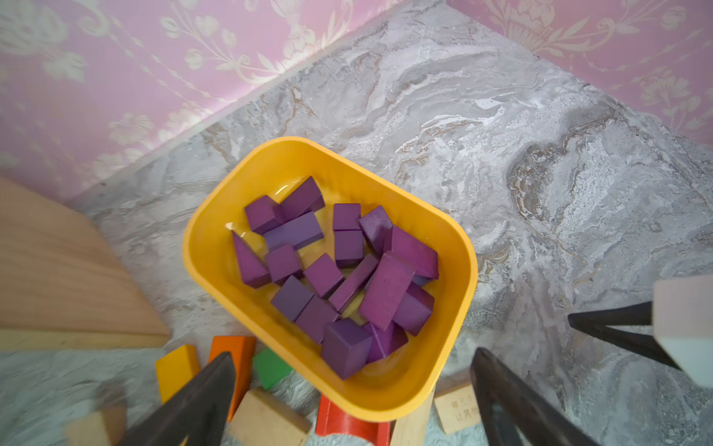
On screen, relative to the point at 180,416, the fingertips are higher.
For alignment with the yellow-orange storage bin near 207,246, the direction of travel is left.
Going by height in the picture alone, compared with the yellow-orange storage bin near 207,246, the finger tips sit lower.
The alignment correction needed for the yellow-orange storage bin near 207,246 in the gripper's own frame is 14.1 cm left and 4.4 cm down.
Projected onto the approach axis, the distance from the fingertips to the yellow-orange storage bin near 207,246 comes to 14.2 cm.
